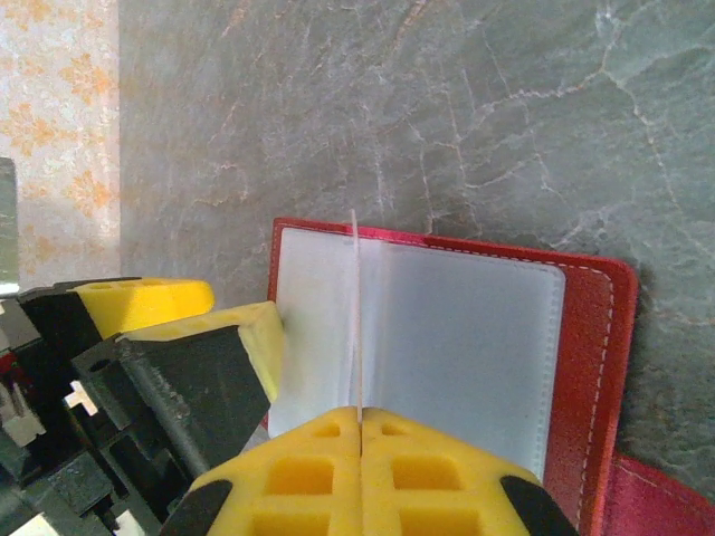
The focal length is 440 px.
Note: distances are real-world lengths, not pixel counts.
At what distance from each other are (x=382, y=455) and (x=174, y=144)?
1.133 feet

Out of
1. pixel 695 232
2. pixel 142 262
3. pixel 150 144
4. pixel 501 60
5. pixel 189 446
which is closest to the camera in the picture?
pixel 695 232

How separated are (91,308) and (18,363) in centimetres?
5.7

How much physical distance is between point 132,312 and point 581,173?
20.2 cm

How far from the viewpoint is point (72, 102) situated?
53.7 centimetres

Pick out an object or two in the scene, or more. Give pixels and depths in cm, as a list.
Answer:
- single sleeve (355, 324): 15.1 cm

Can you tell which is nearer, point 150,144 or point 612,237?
point 612,237

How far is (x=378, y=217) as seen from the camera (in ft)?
0.50

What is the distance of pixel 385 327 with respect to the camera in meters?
0.14

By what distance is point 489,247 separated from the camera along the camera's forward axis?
114 mm

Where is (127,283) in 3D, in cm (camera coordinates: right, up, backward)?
(-11.9, -0.9, -22.0)

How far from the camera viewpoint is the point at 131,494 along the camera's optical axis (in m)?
0.14

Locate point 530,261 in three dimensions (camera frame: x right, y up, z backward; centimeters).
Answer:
(4.0, 0.1, -10.5)

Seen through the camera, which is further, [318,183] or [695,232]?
[318,183]

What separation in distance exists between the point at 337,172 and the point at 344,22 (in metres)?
0.06

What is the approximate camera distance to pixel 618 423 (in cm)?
9.3

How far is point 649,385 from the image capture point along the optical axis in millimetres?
88

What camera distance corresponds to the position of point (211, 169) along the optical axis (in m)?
0.28
